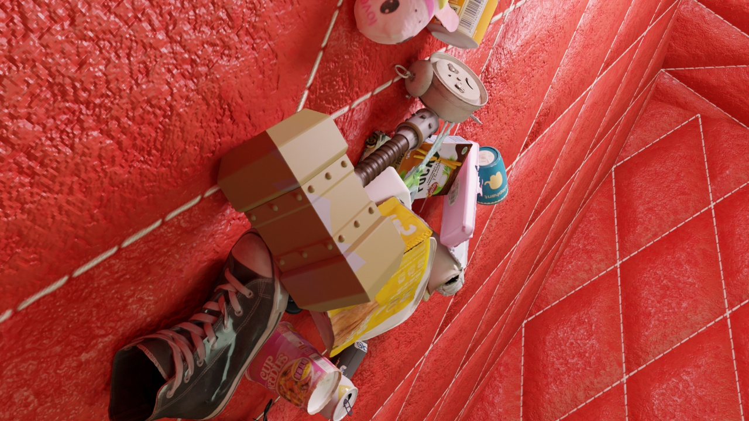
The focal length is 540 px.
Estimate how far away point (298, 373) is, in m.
0.702
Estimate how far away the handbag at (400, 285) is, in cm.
86.2
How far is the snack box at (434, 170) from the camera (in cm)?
85.9
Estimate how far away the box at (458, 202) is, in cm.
96.5
